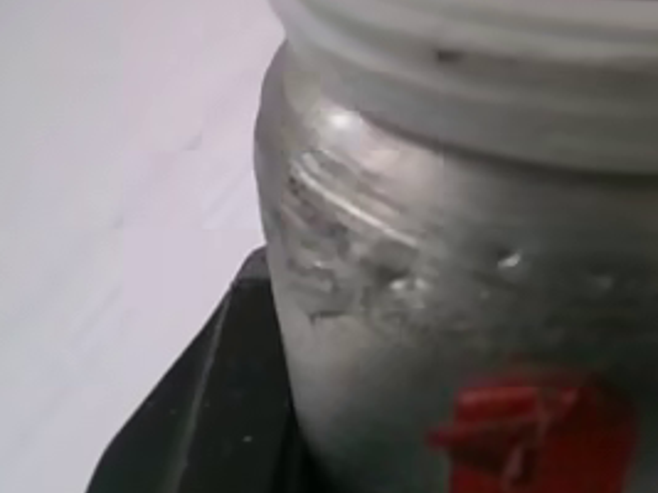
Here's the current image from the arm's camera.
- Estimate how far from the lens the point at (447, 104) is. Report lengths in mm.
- Looks like 51 mm.
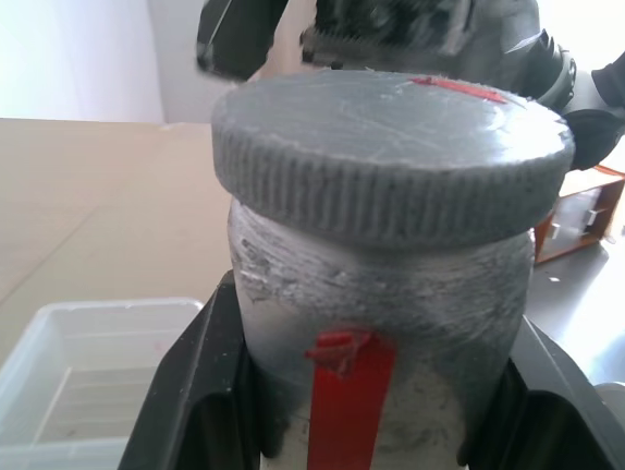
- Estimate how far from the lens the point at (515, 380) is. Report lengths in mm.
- Looks like 62 mm.
